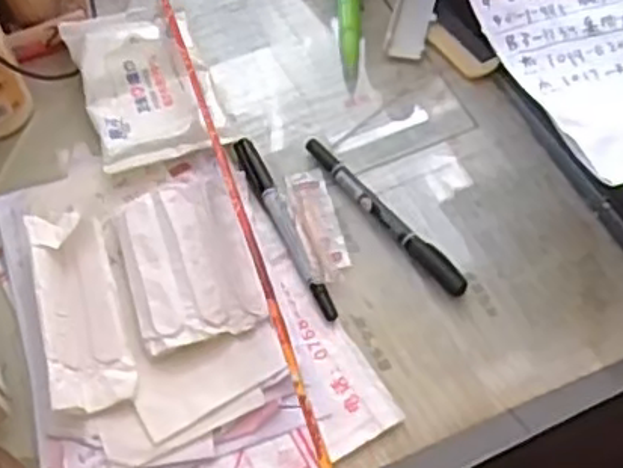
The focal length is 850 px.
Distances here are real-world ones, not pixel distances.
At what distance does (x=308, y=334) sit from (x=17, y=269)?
17.7 cm

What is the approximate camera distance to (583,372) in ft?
1.541

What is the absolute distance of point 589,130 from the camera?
1.420 feet

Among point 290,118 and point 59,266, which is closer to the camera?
point 59,266

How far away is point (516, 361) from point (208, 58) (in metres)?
0.292

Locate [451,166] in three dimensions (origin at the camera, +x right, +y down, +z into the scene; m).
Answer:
(0.089, -0.043, 0.545)

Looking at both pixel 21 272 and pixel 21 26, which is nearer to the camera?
pixel 21 272

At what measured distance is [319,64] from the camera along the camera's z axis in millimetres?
596

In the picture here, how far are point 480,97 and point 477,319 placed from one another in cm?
16.5

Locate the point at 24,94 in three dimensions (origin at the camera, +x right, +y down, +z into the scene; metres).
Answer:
(-0.191, -0.093, 0.564)

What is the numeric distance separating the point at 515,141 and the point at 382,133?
0.278 feet

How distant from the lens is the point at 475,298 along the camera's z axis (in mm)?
494

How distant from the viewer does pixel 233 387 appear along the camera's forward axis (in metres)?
0.458

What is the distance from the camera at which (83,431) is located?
17.58 inches

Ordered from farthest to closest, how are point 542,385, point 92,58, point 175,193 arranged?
point 92,58, point 175,193, point 542,385

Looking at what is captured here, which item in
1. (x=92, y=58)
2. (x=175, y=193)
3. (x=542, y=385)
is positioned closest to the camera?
(x=542, y=385)

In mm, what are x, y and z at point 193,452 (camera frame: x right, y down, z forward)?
(-61, 113, 441)

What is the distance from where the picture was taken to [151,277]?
48.5 centimetres

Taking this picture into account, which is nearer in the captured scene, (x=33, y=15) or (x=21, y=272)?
(x=21, y=272)

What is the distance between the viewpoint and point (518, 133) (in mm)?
555

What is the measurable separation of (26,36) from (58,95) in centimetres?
4.7

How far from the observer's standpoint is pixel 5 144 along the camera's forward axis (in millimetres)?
568

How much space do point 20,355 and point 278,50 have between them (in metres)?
0.272
